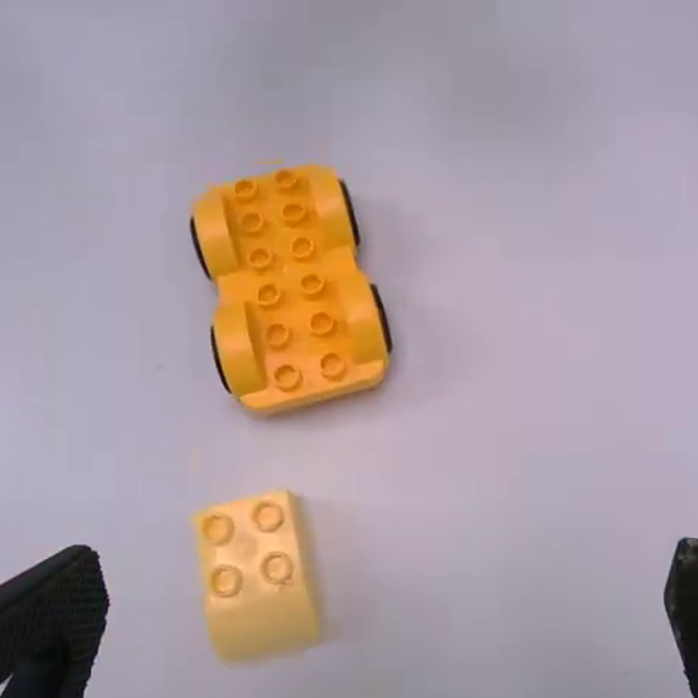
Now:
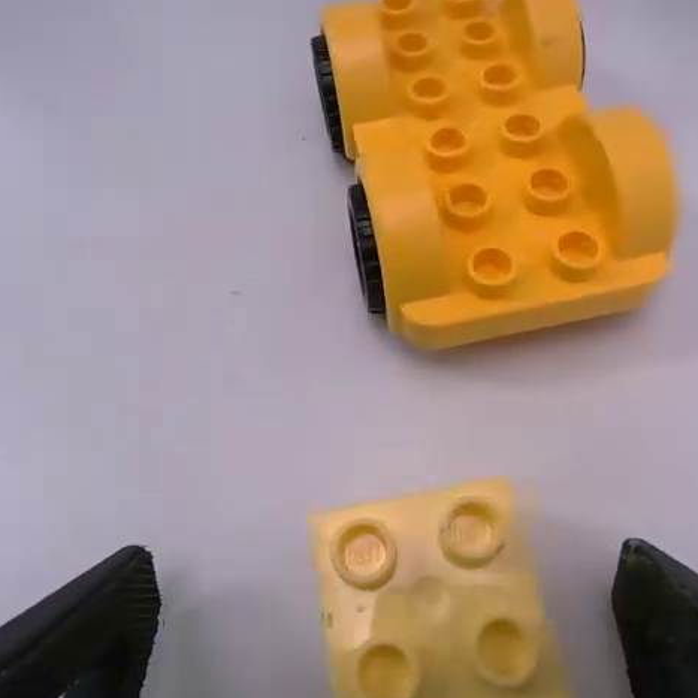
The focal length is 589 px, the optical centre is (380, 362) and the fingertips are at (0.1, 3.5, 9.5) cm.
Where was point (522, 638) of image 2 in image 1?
[285, 561]
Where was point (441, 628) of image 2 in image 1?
[250, 559]
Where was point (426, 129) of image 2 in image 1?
[257, 283]
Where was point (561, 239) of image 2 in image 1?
[322, 358]
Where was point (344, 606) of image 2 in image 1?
[207, 552]
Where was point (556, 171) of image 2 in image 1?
[325, 313]
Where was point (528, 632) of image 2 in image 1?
[288, 558]
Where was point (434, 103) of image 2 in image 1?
[261, 267]
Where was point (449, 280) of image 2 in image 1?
[265, 381]
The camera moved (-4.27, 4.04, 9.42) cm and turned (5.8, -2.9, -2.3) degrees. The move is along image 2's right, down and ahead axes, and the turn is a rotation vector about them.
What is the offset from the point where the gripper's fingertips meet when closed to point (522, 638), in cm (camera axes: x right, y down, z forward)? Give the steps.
Same point in image 1: (285, 561)
Lens distortion: small
Corrected for the turn = (285, 561) rotated by (-5.8, 2.9, 2.3) degrees = (303, 625)
Shift in x = 303 − 522 = -219 px
Pixels from centre = 303 − 380 = -77 px
Depth = (focal length × move right − pixels from centre × move ahead) ÷ shift = (589 × (-4.27) − (-77) × 9.42) ÷ (-219) = (-2515.03 − (-725.34)) ÷ (-219) = -1789.69 ÷ (-219) = 8.2 cm
Right of the camera = (x − centre x) × depth ÷ focal length = (522 − 380) × 8.2 ÷ 589 = 2.0 cm
Down from the camera = (y − centre y) × depth ÷ focal length = (638 − 362) × 8.2 ÷ 589 = 3.8 cm
From the fingertips = (right, down, depth) − fingertips = (2.0, 3.8, 8.2) − (0.1, 3.5, 9.5) = (1.9, 0.3, -1.3) cm
Between the fingers? yes
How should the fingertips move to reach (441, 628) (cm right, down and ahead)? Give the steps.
Same point in image 1: (250, 559)
Lens distortion: small
Corrected for the turn = (250, 559) rotated by (-5.8, 2.9, 2.3) degrees = (267, 620)
Shift in x = 267 − 441 = -174 px
Pixels from centre = 267 − 380 = -113 px
Depth = (focal length × move right − pixels from centre × move ahead) ÷ shift = (589 × (-4.27) − (-113) × 9.42) ÷ (-174) = (-2515.03 − (-1064.46)) ÷ (-174) = -1450.57 ÷ (-174) = 8.3 cm
Right of the camera = (x − centre x) × depth ÷ focal length = (441 − 380) × 8.3 ÷ 589 = 0.9 cm
Down from the camera = (y − centre y) × depth ÷ focal length = (628 − 362) × 8.3 ÷ 589 = 3.7 cm
From the fingertips = (right, down, depth) − fingertips = (0.9, 3.7, 8.3) − (0.1, 3.5, 9.5) = (0.8, 0.2, -1.2) cm
Between the fingers? yes
